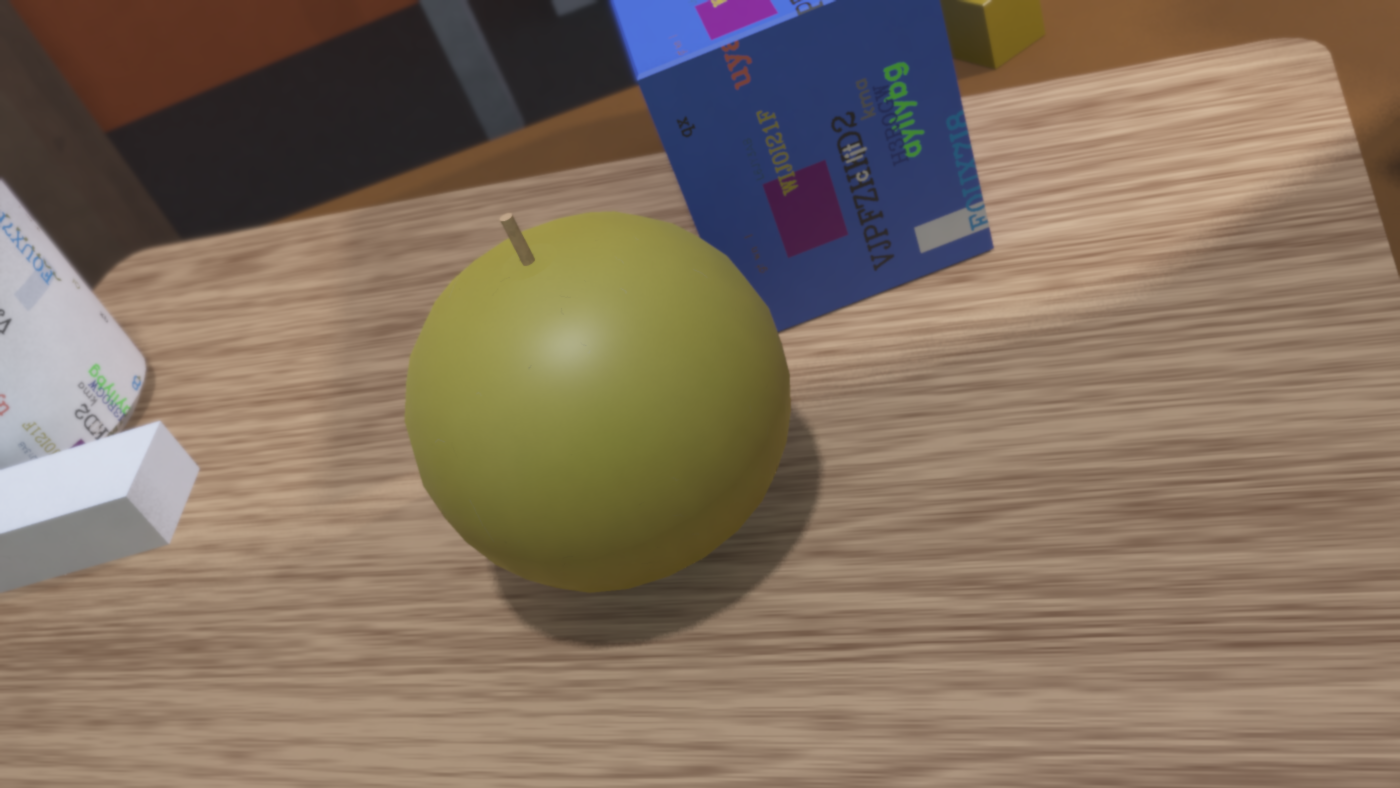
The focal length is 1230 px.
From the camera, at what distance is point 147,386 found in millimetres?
394

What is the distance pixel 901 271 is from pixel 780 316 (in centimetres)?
3.1

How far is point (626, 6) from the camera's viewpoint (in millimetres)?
291

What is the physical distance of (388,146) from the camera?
219.7cm

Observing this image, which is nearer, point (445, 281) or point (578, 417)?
point (578, 417)

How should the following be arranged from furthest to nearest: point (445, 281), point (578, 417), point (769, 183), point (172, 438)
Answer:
1. point (445, 281)
2. point (172, 438)
3. point (769, 183)
4. point (578, 417)

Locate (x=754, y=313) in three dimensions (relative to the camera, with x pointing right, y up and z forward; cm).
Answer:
(1.0, 1.5, 23.3)

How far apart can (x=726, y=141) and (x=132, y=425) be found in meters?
0.220

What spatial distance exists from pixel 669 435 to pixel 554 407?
2.1cm

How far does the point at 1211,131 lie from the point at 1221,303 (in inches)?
2.67

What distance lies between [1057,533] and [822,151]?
0.101m

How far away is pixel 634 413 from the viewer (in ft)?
0.696

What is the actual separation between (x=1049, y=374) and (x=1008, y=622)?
66 mm

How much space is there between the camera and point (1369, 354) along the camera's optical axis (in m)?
0.239

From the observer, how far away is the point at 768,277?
0.969ft

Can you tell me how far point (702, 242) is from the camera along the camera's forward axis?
240 millimetres

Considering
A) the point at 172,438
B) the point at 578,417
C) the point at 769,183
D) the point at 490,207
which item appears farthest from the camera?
the point at 490,207

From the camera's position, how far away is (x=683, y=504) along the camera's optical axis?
22.0 cm

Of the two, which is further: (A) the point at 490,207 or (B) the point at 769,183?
(A) the point at 490,207

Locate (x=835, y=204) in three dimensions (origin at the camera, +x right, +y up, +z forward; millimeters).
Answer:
(32, 44, 286)

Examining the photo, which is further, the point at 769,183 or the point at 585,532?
the point at 769,183

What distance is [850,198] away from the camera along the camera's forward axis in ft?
0.939

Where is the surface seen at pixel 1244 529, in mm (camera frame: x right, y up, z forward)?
(97, -24, 219)
